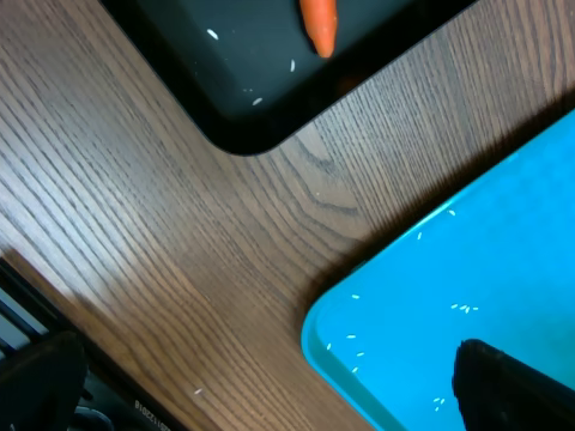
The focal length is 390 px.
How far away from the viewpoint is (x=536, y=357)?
345 millimetres

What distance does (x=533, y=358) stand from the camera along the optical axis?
0.345 meters

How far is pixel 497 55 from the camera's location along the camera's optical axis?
23.6cm

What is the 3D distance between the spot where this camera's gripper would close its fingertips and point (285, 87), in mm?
161

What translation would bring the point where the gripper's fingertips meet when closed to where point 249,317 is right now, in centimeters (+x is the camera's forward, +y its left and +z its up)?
(18.5, 2.2, -4.0)

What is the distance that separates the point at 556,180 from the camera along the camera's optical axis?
0.276m

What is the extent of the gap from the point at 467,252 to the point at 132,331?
0.806 ft

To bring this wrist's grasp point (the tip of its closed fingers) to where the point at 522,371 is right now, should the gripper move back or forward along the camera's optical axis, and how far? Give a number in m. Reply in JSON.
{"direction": "back", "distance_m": 0.019}

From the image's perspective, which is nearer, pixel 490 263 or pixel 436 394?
pixel 490 263

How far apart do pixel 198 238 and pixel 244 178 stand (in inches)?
1.96

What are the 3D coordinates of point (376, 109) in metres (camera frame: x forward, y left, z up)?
(0.236, -0.053, 0.064)

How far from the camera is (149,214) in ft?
0.775

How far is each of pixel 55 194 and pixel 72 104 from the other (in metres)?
0.054

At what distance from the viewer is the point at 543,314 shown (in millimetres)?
326

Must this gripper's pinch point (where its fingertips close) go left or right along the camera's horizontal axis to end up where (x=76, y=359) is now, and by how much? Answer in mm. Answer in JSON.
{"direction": "left", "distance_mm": 45}

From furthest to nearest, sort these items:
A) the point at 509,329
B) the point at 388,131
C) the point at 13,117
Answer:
the point at 509,329
the point at 388,131
the point at 13,117

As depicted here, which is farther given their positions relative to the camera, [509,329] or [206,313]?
[509,329]

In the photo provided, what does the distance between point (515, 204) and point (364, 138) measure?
4.87 inches

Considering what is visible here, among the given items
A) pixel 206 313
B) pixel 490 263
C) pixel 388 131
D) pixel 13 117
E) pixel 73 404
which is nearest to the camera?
pixel 73 404

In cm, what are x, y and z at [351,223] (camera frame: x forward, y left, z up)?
(26.4, -4.3, -0.5)

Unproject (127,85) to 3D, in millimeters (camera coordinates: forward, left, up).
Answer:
(206, 86, 70)

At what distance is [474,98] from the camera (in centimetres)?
24.5

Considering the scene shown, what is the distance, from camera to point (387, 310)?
294 mm

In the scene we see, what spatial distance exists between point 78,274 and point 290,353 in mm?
163

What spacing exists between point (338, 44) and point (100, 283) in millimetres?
207

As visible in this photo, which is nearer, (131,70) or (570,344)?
(131,70)

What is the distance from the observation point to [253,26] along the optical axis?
0.202 meters
